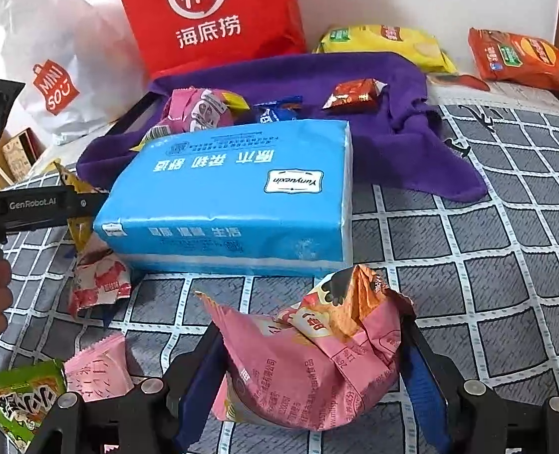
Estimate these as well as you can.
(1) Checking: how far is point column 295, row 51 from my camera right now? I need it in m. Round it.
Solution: 0.36 m
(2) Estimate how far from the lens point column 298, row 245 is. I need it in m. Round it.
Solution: 0.15 m
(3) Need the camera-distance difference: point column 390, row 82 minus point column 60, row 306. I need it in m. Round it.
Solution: 0.09 m
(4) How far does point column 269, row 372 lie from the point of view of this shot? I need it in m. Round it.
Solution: 0.09 m
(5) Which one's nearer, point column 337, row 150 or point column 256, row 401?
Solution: point column 256, row 401
